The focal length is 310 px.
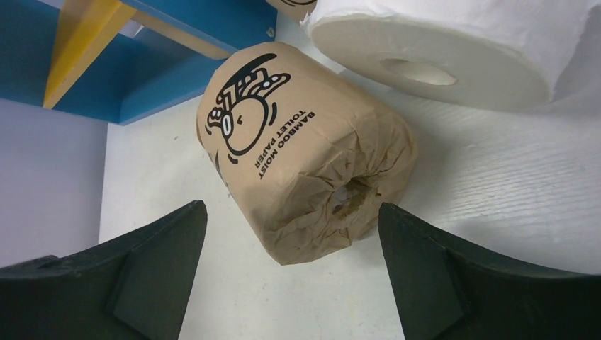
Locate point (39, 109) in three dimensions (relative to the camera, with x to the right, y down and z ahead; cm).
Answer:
(-62.1, -14.4, 72.8)

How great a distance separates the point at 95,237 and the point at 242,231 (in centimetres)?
60.2

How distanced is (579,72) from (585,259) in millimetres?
89

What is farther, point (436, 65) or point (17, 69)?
point (17, 69)

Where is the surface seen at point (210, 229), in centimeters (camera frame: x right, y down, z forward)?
(-10.5, 7.2, 36.6)

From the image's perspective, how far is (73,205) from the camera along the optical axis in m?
0.719

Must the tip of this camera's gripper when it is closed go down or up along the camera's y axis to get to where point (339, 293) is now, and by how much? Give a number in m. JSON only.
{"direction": "down", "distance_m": 0.073}

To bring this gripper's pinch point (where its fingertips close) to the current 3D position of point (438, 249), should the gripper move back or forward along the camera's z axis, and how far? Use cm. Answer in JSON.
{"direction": "back", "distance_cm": 6.2}

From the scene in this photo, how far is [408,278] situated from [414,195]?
97 mm

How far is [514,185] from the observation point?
0.160 metres

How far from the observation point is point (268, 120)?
0.515 ft

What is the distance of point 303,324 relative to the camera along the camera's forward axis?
0.246 metres

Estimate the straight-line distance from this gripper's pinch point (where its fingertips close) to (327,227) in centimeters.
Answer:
3.8

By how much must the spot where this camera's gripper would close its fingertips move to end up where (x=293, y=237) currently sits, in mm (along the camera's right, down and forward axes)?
(1, 18, 16)

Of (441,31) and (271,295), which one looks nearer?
(441,31)

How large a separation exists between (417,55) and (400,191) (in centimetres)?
9.3

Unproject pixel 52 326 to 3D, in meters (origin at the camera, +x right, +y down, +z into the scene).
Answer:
(-0.046, 0.030, 0.057)

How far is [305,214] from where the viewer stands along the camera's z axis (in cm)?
15.7

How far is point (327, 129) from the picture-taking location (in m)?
0.138

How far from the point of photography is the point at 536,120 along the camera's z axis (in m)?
0.157

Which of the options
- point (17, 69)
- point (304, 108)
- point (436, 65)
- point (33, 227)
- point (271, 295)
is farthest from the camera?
point (33, 227)

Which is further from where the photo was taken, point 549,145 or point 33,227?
point 33,227

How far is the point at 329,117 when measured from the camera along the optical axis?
141 millimetres

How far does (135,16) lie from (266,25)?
0.411ft

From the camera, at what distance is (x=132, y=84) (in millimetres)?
641

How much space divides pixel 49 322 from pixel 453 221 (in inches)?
7.23

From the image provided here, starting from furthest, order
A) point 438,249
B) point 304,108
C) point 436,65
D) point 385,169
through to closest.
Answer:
point 385,169 > point 304,108 > point 436,65 > point 438,249
